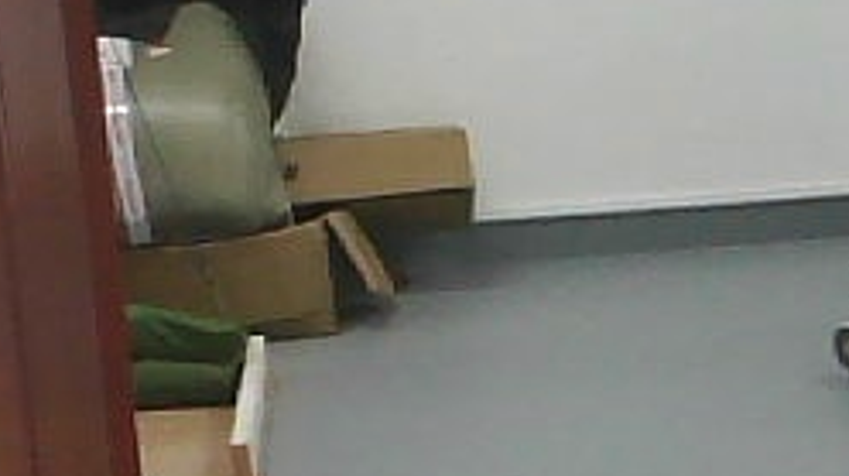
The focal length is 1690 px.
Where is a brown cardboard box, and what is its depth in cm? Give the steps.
Location: (398, 176)
Opposite edges: (373, 130), (378, 229)
Apparent size = √((378 - 373)² + (229 - 130)²) = 99 px
Real size ≈ 22.3 cm
Distance from the camera = focal length × real size / apparent size = 1690 × 22.3 / 99 = 380.7 cm
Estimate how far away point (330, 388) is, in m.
3.257
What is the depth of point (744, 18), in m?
3.868
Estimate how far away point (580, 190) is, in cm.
404.1
